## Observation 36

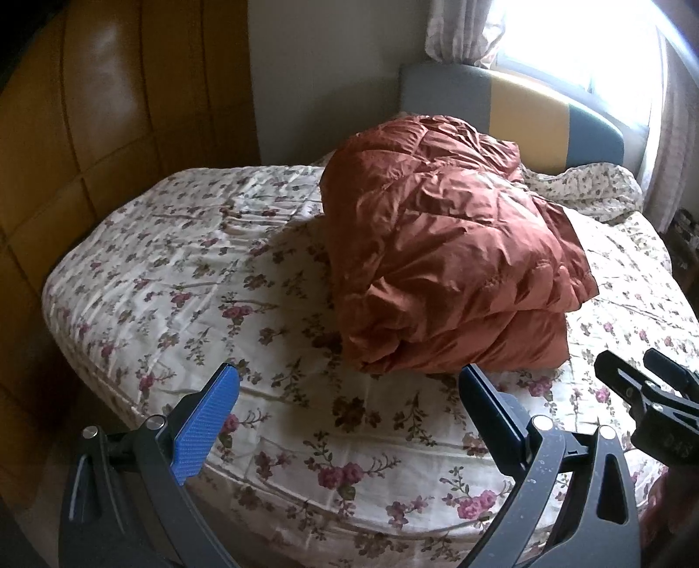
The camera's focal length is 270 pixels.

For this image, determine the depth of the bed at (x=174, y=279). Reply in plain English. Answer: Estimated at 30.6cm.
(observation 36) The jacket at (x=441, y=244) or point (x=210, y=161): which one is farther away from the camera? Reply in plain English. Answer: Point (x=210, y=161) is further.
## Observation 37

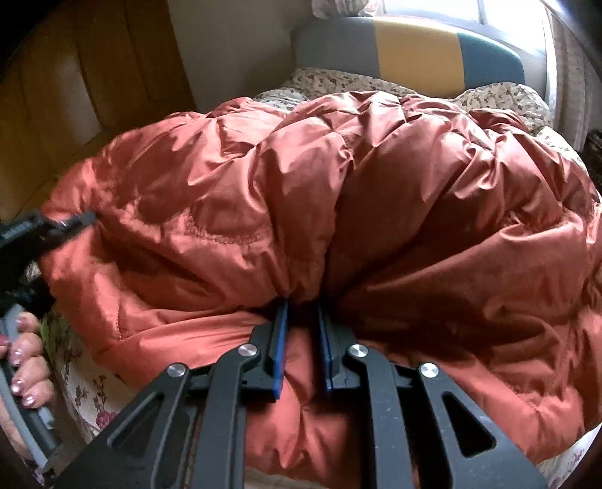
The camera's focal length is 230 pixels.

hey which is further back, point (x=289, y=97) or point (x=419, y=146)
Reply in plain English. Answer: It's point (x=289, y=97).
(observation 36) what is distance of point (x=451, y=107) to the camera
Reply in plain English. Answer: The camera is 83.4cm from point (x=451, y=107).
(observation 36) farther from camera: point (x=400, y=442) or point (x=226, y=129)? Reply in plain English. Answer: The farther one is point (x=226, y=129).
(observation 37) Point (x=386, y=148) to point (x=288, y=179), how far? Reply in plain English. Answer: That's roughly 4.7cm.
